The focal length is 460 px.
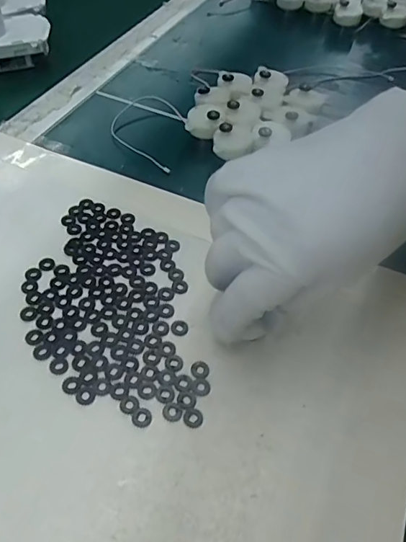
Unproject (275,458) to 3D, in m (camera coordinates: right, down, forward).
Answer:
(0.037, 0.097, 0.240)

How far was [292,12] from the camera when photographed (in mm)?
565

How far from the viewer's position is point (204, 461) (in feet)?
0.776

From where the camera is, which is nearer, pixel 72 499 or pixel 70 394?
pixel 72 499

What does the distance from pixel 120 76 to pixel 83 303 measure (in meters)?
0.279

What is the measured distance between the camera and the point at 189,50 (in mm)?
511

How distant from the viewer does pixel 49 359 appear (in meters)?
0.264

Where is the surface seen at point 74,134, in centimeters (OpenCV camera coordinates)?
(-11.4, -12.1, 40.2)

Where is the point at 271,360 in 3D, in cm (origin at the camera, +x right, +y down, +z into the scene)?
(4.1, 5.3, 27.5)

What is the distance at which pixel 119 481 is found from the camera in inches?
8.90

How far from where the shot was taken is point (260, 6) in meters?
0.589

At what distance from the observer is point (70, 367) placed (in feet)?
0.860

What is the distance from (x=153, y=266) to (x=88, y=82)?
24.4 cm

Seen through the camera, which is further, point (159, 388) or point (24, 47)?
point (24, 47)

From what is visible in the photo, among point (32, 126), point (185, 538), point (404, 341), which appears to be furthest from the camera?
point (32, 126)

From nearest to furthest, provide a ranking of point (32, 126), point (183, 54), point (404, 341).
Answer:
point (404, 341)
point (32, 126)
point (183, 54)

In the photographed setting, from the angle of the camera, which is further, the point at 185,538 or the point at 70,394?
the point at 70,394

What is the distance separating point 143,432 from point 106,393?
30 millimetres

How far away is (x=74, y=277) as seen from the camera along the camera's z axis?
0.994 feet

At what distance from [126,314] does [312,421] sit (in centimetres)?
12.6

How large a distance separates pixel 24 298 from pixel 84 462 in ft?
0.371

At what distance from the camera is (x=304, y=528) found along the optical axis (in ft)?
0.722

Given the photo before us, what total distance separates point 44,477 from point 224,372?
0.111 metres
